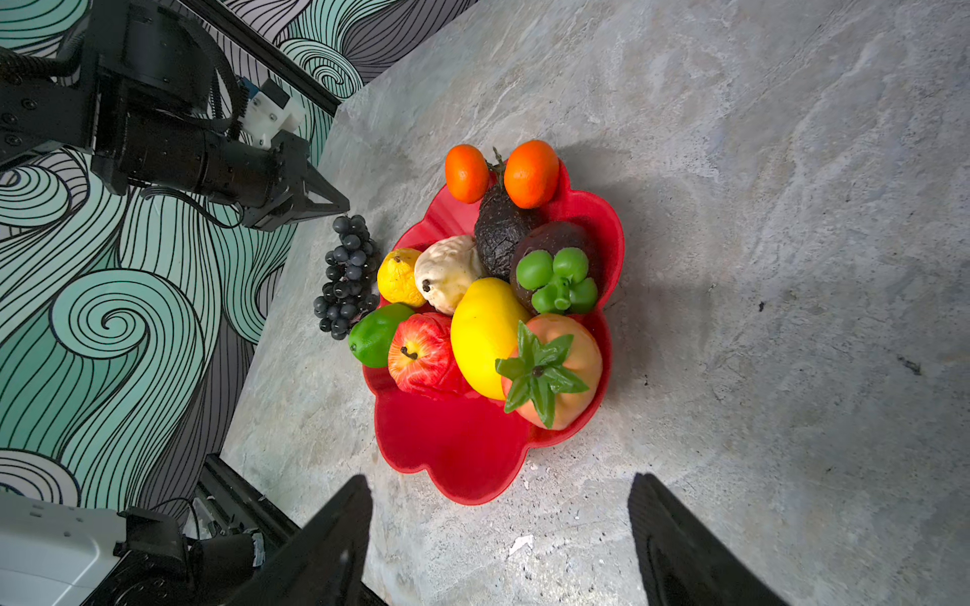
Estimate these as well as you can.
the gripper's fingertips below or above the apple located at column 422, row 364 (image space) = below
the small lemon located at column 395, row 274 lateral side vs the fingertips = left
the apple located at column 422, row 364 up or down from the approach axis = down
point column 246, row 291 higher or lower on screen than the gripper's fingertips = higher
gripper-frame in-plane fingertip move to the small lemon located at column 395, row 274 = left: 9.3 centimetres and down: 3.3 centimetres
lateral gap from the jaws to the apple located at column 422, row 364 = left: 5.6 centimetres
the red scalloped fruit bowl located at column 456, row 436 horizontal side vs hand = left
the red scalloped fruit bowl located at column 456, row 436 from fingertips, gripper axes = left: 3.1 centimetres, down: 12.4 centimetres and forward: 13.4 centimetres
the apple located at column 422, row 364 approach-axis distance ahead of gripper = 15.0 centimetres
